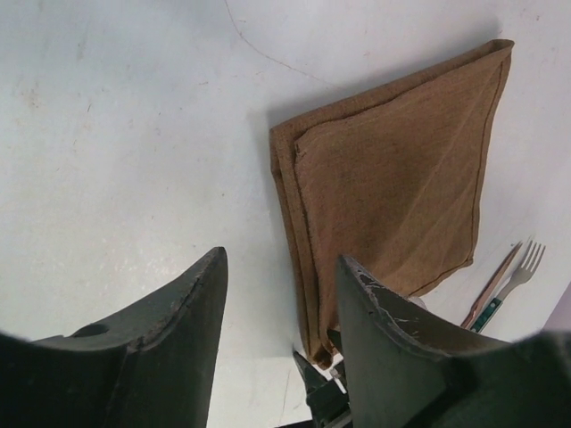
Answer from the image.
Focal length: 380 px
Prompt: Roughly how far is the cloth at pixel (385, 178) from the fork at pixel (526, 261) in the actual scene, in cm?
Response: 38.8 centimeters

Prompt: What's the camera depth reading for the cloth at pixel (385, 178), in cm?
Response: 30.8 centimeters

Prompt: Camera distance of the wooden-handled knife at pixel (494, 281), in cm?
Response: 53.7 centimeters

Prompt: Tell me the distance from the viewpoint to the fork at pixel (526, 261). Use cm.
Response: 56.3 centimeters

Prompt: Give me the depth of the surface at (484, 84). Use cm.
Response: 31.6 centimeters

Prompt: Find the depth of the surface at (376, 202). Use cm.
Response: 31.4 centimeters

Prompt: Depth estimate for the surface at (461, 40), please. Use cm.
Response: 30.7 centimeters

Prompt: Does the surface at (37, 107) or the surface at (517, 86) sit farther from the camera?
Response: the surface at (517, 86)

